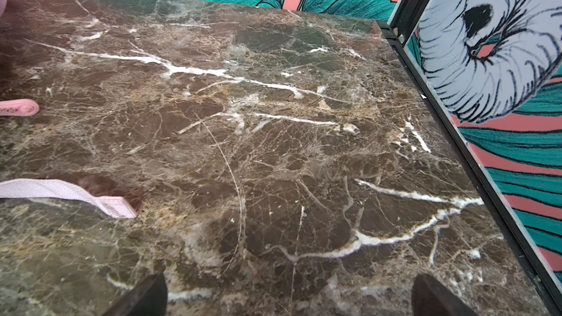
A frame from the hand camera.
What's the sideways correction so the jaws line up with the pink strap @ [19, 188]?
Left 6.5in
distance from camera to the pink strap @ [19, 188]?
6.1in
